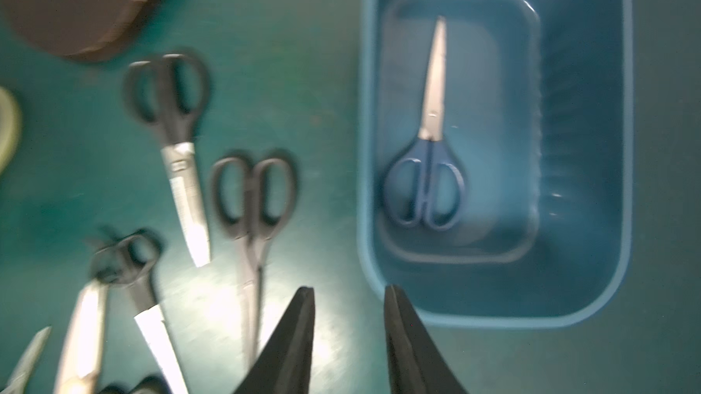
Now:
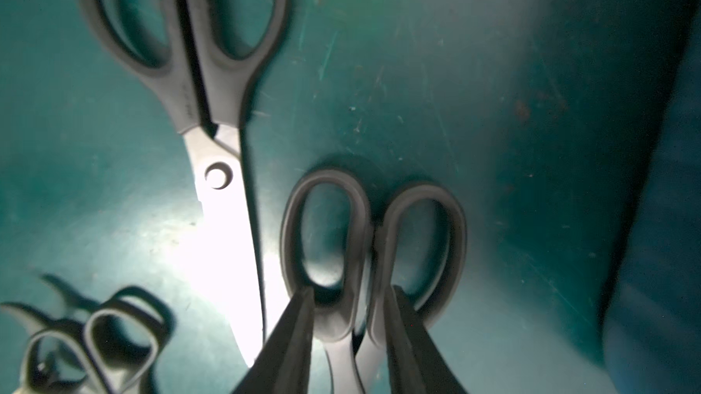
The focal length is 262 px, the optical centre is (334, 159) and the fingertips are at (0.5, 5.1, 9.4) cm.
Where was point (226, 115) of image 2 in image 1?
[183, 137]
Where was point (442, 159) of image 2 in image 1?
[283, 145]
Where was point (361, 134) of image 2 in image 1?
[245, 139]
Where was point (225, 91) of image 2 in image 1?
[182, 128]
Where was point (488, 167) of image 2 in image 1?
[305, 146]
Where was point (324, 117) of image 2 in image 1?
[228, 134]
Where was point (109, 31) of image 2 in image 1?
[135, 110]
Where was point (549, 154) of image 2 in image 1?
[333, 137]
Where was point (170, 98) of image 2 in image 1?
[159, 134]
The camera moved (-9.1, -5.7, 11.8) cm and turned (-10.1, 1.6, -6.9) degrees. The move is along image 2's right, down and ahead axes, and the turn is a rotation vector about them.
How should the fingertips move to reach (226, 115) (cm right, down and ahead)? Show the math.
Match in image 1: (183, 137)
Lens distortion: small
With the camera's turn undone = (183, 137) rotated by (10.1, -1.6, 6.9) degrees = (174, 69)
Parallax in x = 174 - 226 = -52 px
Pixels from centre = 174 - 334 = -160 px
Depth = (focal length * move right - pixels from centre * move ahead) / parallax = (262 * (-9.1) - (-160) * 11.8) / (-52) = (-2384.2 - (-1888)) / (-52) = -496.2 / (-52) = 9.5 cm
Right of the camera = (x - centre x) * depth / focal length = (226 - 334) * 9.5 / 262 = -3.9 cm
Down from the camera = (y - centre y) * depth / focal length = (115 - 159) * 9.5 / 262 = -1.6 cm
From the fingertips = (right, down, depth) - fingertips = (-3.9, -1.6, 9.5) - (0.5, 5.1, 9.4) = (-4.4, -6.7, 0.1) cm
If I closed now, would that point be between the fingertips? no
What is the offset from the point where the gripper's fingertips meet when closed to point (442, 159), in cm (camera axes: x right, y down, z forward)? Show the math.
Match in image 1: (283, 145)
Lens distortion: small
With the camera's turn undone = (283, 145) rotated by (10.1, -1.6, 6.9) degrees = (279, 91)
Parallax in x = 279 - 442 = -163 px
Pixels from centre = 279 - 334 = -55 px
Depth = (focal length * move right - pixels from centre * move ahead) / parallax = (262 * (-9.1) - (-55) * 11.8) / (-163) = (-2384.2 - (-649)) / (-163) = -1735.2 / (-163) = 10.6 cm
Right of the camera = (x - centre x) * depth / focal length = (442 - 334) * 10.6 / 262 = 4.4 cm
Down from the camera = (y - centre y) * depth / focal length = (159 - 159) * 10.6 / 262 = 0.0 cm
From the fingertips = (right, down, depth) - fingertips = (4.4, 0.0, 10.6) - (0.5, 5.1, 9.4) = (3.9, -5.1, 1.2) cm
If I closed now, would that point be between the fingertips? no
